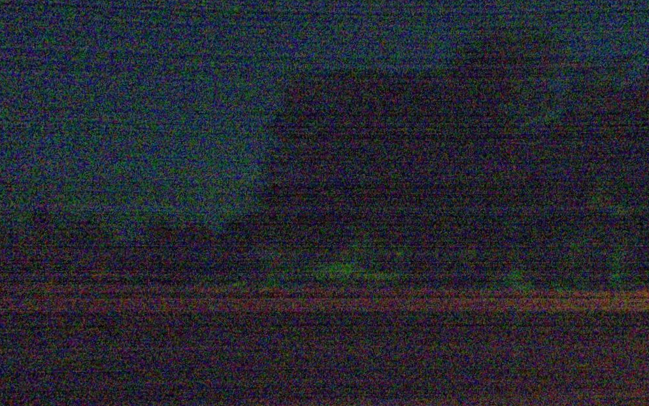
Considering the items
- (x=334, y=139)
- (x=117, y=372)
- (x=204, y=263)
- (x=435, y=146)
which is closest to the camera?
(x=117, y=372)

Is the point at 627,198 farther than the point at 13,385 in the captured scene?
Yes

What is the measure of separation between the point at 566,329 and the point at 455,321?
286 centimetres

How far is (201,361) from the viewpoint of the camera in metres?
9.49

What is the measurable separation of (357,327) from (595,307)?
6.32 meters

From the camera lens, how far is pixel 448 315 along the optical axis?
51.7 feet

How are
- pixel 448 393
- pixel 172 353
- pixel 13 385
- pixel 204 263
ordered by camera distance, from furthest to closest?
pixel 204 263 → pixel 172 353 → pixel 13 385 → pixel 448 393

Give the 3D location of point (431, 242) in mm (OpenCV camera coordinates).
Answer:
(6740, 2350, 40112)

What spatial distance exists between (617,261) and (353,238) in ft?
51.6

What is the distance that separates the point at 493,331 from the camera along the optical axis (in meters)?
14.2

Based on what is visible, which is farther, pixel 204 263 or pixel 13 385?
pixel 204 263

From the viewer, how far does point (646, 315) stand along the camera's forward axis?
16.6 metres

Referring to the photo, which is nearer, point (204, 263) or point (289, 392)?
point (289, 392)

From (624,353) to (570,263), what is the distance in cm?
2647

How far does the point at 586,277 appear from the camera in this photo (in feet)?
125

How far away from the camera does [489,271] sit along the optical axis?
35.9 meters

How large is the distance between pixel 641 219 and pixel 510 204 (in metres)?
10.1

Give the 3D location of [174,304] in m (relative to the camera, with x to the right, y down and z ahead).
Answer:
(-3.18, 2.14, 14.37)

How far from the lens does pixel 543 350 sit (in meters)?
11.0

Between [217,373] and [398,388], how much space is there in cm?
241

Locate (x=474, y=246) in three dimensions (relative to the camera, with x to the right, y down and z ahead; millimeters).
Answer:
(9201, 2471, 38583)

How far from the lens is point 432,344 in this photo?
11.7 metres

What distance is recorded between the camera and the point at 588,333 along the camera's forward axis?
14177 millimetres
